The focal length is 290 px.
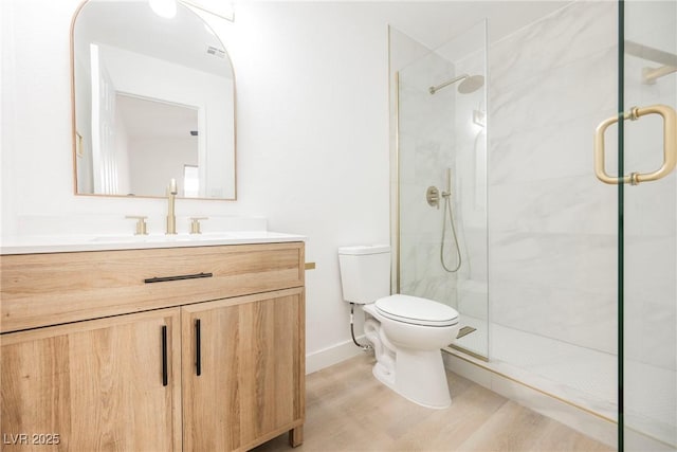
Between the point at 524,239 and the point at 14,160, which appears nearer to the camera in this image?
the point at 14,160

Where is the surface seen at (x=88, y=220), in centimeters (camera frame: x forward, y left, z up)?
(117, 99, 2)

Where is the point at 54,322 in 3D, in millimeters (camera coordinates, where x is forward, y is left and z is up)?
(753, 729, -247)

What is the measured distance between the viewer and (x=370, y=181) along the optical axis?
2.06 meters

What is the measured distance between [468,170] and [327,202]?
95 cm

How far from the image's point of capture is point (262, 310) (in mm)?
1098

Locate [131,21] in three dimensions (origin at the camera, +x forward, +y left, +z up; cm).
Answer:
(126, 89, 88)

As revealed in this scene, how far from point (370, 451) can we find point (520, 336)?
1.41 m

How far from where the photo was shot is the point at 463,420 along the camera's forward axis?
53.7 inches

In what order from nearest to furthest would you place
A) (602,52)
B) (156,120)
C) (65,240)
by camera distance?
(65,240) < (156,120) < (602,52)

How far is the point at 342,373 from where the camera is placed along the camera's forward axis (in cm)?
179

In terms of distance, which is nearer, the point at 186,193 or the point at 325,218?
the point at 186,193

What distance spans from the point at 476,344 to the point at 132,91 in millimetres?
2213

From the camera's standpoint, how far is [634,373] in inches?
32.6

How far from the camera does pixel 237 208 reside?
59.8 inches

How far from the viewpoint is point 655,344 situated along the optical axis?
89 centimetres

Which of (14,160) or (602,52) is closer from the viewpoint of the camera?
(14,160)

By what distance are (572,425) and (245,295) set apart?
152 cm

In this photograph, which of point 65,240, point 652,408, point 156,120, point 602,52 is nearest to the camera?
point 652,408

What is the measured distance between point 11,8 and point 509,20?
8.65 feet

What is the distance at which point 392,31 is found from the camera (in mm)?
2146

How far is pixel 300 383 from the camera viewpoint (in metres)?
1.19

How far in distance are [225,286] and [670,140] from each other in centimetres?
131
